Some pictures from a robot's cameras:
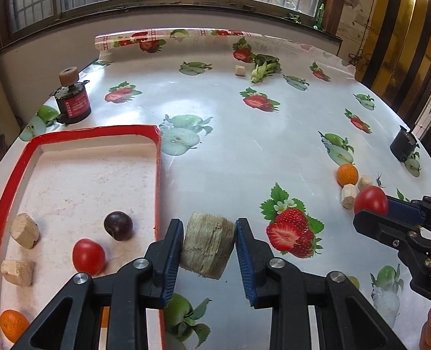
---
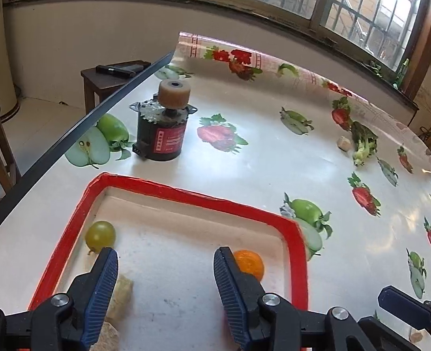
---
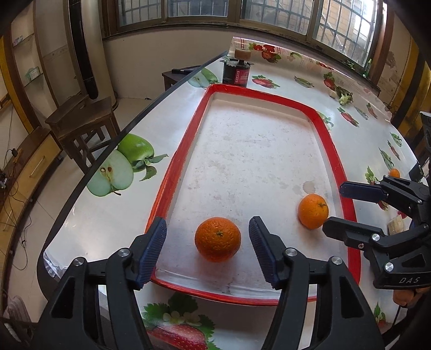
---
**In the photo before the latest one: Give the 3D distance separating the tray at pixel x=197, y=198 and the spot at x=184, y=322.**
0.111 m

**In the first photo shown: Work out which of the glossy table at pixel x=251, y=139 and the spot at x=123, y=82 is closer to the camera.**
the glossy table at pixel x=251, y=139

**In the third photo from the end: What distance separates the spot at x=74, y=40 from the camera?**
0.934 m

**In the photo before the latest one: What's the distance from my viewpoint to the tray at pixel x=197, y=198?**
0.224 m

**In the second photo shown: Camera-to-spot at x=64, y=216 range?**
0.189 m

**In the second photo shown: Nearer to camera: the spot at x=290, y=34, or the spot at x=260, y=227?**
the spot at x=260, y=227

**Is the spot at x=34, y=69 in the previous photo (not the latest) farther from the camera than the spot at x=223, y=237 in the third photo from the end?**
yes

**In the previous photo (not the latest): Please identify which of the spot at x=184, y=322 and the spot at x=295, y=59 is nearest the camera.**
the spot at x=184, y=322

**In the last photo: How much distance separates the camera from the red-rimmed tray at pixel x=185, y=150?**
0.184 m

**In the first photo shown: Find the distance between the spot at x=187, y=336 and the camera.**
0.132 m

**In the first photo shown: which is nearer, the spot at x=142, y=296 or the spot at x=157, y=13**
the spot at x=142, y=296

